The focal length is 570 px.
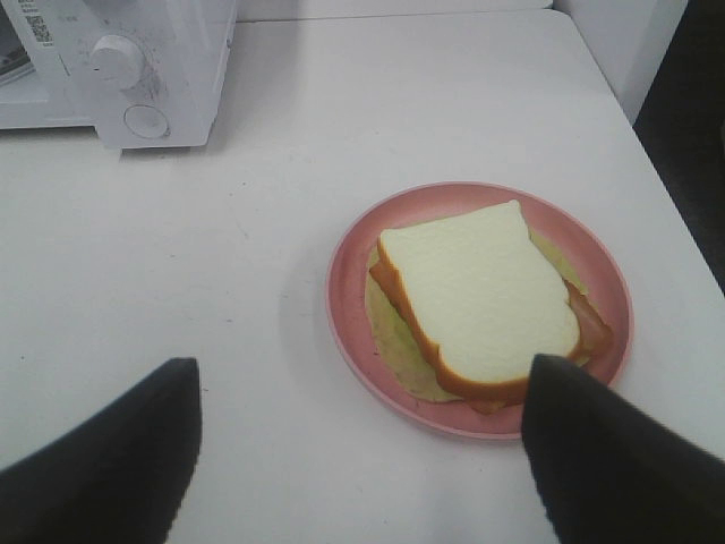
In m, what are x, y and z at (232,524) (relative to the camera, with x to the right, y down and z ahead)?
(-0.075, 0.159, 0.331)

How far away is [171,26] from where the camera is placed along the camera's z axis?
0.425 meters

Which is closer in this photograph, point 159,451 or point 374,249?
point 159,451

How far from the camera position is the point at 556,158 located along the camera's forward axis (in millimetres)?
520

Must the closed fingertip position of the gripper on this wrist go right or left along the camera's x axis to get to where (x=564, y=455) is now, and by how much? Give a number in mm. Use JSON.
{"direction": "right", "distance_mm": 36}

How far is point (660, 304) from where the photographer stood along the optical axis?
41.9cm

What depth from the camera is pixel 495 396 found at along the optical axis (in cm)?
34.0

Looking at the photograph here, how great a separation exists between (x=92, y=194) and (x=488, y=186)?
343 mm

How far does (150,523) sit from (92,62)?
416mm

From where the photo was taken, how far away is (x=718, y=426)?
361mm

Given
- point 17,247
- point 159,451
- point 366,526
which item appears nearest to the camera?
point 159,451

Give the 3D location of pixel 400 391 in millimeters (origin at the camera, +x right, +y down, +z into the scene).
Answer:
(25, 93, 373)

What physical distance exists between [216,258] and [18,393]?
161 millimetres

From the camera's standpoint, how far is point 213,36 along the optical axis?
1.782 ft

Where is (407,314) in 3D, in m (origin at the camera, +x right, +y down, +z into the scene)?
(0.029, 0.042, 0.372)

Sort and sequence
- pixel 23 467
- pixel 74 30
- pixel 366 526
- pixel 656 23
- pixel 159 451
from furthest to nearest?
pixel 656 23 > pixel 74 30 > pixel 366 526 > pixel 159 451 > pixel 23 467

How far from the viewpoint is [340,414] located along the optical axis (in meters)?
0.370

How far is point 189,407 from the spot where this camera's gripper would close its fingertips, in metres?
0.035

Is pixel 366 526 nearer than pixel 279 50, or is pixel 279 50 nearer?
pixel 366 526

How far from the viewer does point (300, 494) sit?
340mm

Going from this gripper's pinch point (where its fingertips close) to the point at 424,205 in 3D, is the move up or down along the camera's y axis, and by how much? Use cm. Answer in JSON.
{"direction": "up", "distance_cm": 6.8}

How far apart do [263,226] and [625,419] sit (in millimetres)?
407

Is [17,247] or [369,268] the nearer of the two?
[369,268]

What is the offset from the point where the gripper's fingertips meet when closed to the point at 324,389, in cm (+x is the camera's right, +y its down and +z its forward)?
(-2.6, 6.2, 26.0)

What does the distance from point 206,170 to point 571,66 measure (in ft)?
1.306

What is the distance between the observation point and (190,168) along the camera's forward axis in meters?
0.522

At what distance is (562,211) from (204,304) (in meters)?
0.280
